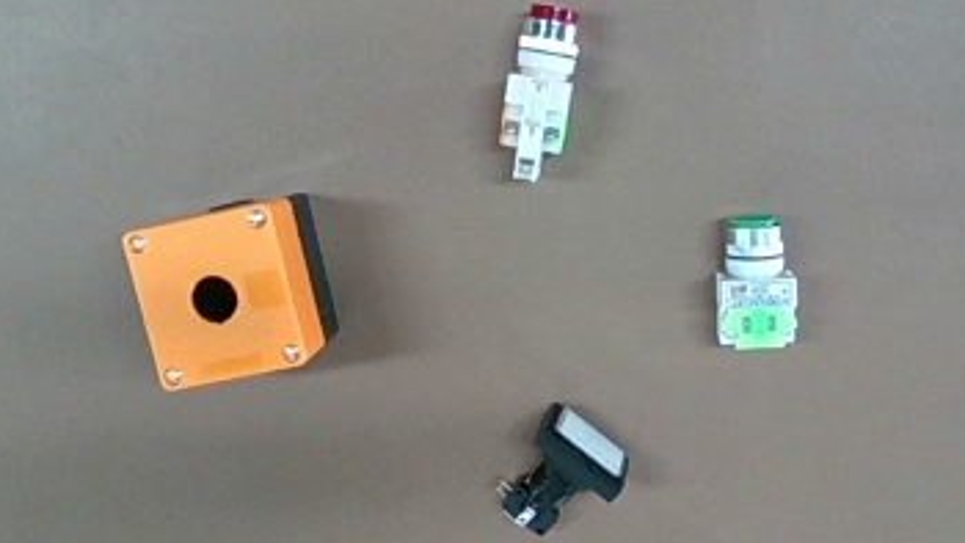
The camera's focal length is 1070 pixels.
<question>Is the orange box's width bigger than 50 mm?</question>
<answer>Yes</answer>
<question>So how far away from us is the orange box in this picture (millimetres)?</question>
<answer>492 mm</answer>
